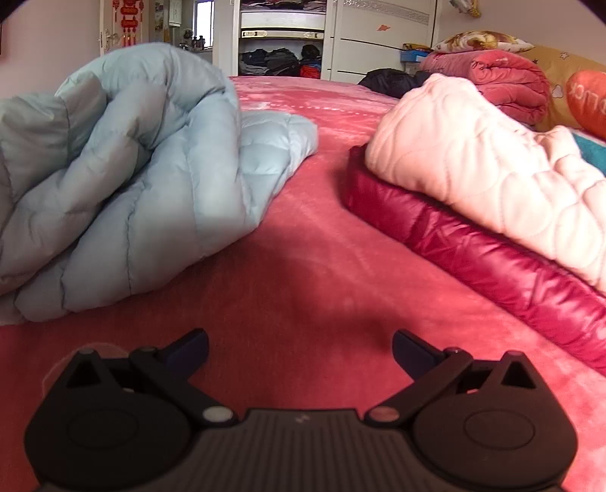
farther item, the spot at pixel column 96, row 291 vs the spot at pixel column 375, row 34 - The spot at pixel column 375, row 34.
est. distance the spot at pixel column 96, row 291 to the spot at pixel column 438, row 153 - 21 centimetres.
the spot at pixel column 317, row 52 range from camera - 184 centimetres.
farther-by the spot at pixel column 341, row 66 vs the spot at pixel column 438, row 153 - 166 centimetres.
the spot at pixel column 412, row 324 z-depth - 15 centimetres.
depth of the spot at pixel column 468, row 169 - 14 centimetres.
